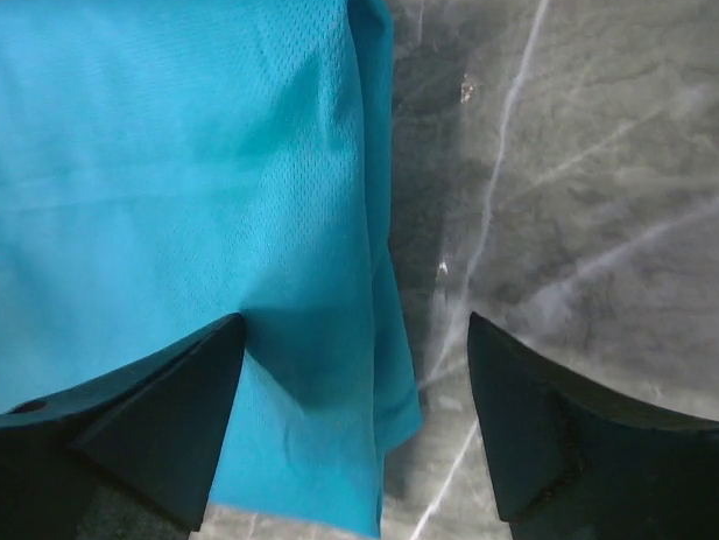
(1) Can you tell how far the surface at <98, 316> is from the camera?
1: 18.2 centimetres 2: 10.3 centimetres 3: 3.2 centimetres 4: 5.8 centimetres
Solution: 1
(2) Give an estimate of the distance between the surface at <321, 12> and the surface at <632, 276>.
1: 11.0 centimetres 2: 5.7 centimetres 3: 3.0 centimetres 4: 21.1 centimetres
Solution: 1
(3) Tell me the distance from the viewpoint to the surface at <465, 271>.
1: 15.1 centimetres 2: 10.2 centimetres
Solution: 1
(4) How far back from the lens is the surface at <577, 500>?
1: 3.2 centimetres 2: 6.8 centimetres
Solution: 2
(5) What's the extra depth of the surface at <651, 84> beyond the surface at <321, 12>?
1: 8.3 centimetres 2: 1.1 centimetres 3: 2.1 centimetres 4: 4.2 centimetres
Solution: 3
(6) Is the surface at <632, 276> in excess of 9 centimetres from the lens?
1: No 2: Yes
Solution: 2
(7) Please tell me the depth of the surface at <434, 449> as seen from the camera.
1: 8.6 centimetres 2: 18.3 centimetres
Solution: 2
